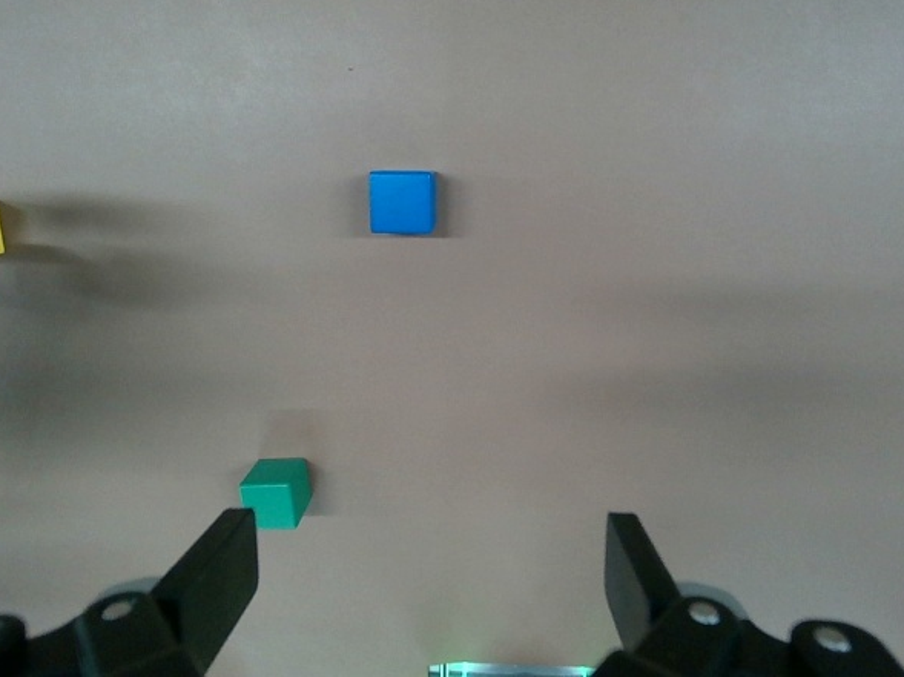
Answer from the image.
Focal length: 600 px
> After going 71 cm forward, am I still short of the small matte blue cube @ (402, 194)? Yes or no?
no
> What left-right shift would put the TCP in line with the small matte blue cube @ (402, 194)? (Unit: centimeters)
left: 4.6
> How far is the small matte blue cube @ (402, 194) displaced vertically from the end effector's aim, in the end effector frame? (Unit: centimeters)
up: 11.6
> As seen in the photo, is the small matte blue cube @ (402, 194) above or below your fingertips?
above
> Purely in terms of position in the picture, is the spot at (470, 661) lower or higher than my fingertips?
lower
